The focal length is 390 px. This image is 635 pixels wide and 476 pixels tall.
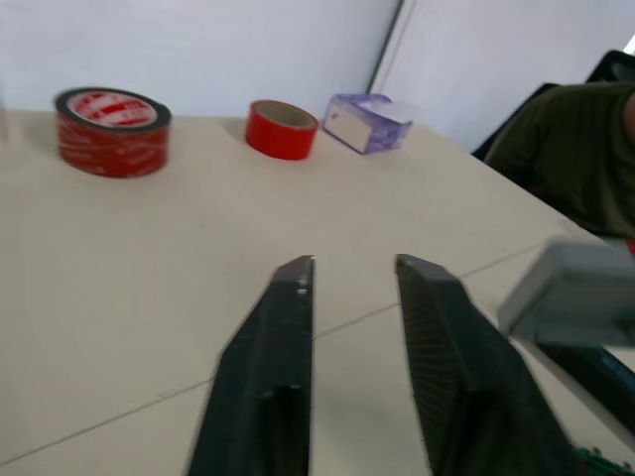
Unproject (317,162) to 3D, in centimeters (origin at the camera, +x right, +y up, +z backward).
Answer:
(-0.2, 10.3, -54.2)

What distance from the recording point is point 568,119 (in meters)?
0.86

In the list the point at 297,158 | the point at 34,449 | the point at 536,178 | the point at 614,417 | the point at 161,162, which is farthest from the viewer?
the point at 536,178

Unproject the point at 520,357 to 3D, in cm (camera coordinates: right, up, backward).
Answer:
(3.2, -1.9, -6.2)

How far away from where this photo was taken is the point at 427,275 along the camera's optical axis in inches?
3.14

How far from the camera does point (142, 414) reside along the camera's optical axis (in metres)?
0.21

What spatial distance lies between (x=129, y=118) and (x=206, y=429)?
0.42m

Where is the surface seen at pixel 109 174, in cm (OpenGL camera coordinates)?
(-20.1, 6.0, -37.3)

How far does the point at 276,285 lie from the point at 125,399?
7.09 inches

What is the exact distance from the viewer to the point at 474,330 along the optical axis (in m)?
0.07

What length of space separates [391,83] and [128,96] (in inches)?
31.00

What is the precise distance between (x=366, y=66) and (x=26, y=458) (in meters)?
0.98

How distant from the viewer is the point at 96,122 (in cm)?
35.8

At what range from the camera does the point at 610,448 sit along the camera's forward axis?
28.4 centimetres

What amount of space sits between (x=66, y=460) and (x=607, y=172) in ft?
3.34

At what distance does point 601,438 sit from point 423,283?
12.49 inches

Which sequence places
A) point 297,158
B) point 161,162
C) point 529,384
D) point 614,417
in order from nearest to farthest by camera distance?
1. point 529,384
2. point 614,417
3. point 161,162
4. point 297,158

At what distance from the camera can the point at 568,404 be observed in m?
0.31

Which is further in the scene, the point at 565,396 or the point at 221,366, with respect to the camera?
the point at 565,396

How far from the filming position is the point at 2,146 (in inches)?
14.32

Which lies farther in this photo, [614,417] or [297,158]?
[297,158]

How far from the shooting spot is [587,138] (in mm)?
847

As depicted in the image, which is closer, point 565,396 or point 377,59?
point 565,396
